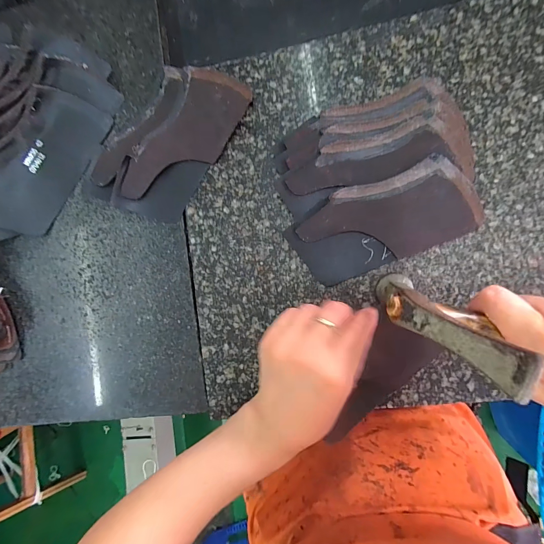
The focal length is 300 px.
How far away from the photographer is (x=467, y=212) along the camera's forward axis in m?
0.255

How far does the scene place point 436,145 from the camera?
0.252m

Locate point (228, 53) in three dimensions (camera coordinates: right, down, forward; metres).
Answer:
(-0.046, -0.233, 0.317)

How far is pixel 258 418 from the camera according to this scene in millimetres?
236

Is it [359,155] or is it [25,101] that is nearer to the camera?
[359,155]

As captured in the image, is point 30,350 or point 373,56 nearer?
point 373,56

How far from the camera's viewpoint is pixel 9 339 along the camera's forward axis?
33.0 cm

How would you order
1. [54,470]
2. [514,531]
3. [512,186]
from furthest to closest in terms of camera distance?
1. [54,470]
2. [514,531]
3. [512,186]

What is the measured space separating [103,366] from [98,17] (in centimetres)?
37.8

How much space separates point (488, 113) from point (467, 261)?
13.0 centimetres

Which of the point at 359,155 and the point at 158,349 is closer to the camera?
the point at 359,155

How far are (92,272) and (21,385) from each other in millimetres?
154

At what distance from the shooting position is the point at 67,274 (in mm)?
326

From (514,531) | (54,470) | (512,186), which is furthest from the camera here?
(54,470)

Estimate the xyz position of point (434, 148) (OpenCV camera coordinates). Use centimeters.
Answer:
(13.8, -10.5, 25.2)

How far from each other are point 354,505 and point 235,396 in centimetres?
16.0

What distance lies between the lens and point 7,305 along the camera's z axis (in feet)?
1.099

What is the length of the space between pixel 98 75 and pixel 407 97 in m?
0.306

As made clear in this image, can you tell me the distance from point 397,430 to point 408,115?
332 millimetres

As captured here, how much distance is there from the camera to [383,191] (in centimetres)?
26.0

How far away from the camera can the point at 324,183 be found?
270 millimetres

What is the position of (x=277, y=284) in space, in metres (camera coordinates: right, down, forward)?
(0.005, 0.012, 0.285)

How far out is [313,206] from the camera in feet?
0.888
